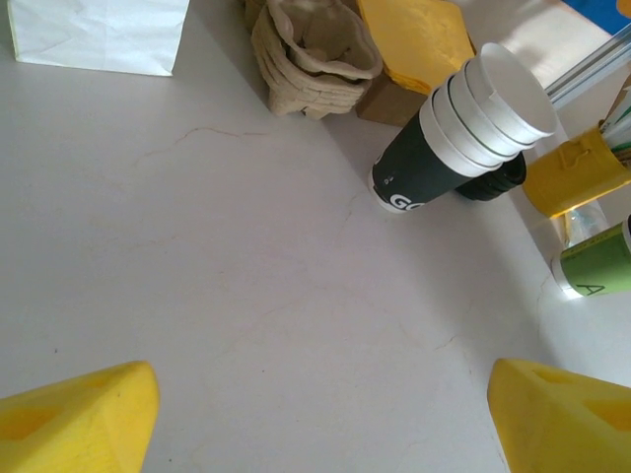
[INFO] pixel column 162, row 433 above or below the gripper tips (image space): Below.
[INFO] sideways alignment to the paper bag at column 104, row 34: 15.6 cm left.
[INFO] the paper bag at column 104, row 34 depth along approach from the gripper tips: 24.1 cm.
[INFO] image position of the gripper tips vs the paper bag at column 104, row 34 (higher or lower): Lower.
